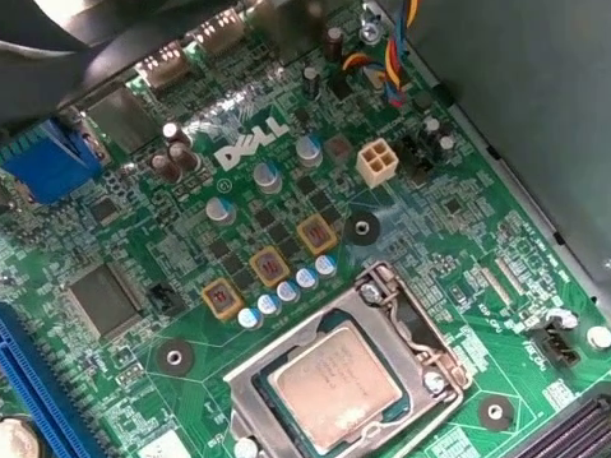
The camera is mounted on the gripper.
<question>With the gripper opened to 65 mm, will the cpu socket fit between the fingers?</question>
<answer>yes</answer>
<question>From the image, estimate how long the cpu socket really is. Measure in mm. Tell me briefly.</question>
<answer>I'd guess 68 mm.</answer>
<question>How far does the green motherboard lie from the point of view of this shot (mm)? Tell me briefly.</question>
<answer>I'd say 172 mm.</answer>
